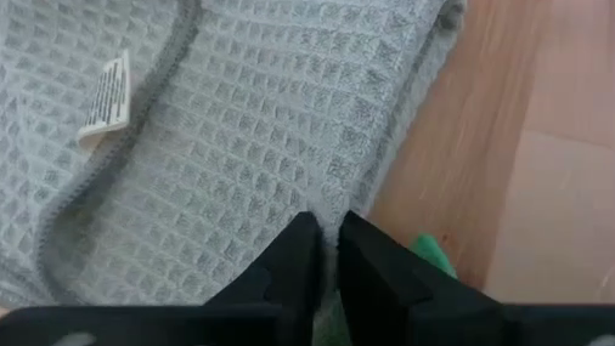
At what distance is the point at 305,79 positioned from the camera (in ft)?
0.380

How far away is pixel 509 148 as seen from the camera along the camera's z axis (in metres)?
0.130

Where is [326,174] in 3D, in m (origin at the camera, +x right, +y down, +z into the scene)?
(0.005, 0.000, 0.108)

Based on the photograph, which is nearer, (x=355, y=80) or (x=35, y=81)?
(x=355, y=80)

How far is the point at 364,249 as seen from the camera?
81 millimetres

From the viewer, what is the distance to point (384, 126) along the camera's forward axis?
0.111 m

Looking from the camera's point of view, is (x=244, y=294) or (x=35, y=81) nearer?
(x=244, y=294)

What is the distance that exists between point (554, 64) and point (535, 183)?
41 millimetres

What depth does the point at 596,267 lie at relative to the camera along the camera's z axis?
0.399 feet

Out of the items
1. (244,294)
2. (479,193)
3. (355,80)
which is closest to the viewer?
(244,294)

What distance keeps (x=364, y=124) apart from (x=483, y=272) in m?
0.061

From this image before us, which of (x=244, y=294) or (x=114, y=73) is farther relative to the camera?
(x=114, y=73)

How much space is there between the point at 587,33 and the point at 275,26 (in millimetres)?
103

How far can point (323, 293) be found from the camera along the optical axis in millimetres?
104

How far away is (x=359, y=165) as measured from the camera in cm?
10.5

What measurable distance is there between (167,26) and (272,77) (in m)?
0.045

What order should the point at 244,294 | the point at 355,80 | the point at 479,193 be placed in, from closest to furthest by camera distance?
1. the point at 244,294
2. the point at 355,80
3. the point at 479,193

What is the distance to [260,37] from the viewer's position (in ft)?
0.410

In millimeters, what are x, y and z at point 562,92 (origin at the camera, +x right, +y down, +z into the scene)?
(82, -26, 130)

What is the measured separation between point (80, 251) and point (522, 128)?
0.499ft

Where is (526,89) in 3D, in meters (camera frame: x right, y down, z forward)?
(0.072, -0.028, 0.132)

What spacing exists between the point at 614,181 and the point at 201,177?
12.8 cm

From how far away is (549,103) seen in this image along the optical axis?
13.0cm
